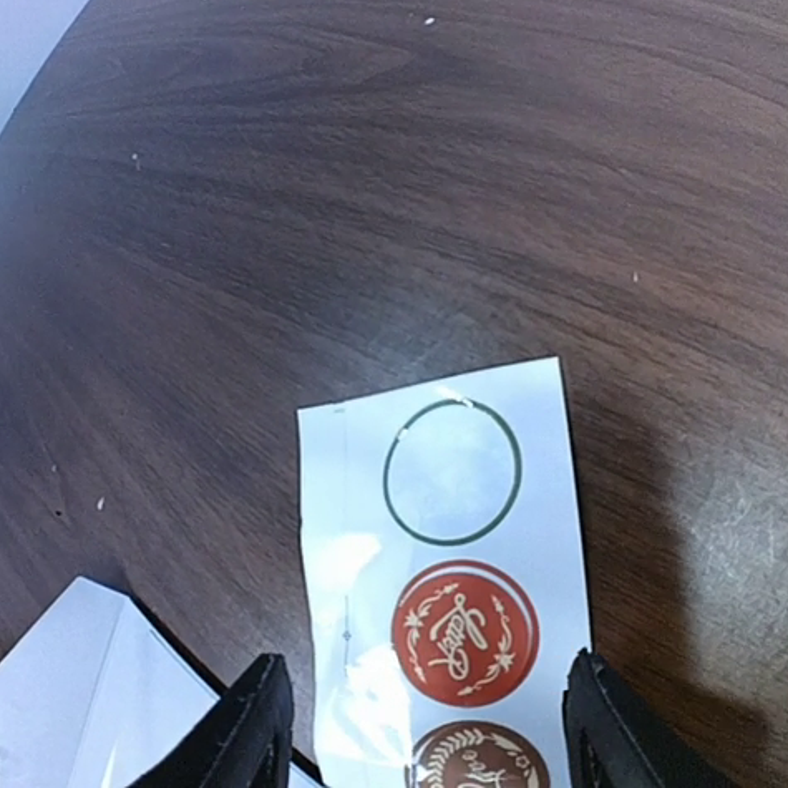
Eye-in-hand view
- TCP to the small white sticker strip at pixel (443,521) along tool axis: 3.7 cm
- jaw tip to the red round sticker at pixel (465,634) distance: 2.2 cm
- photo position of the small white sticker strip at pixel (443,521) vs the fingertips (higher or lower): higher
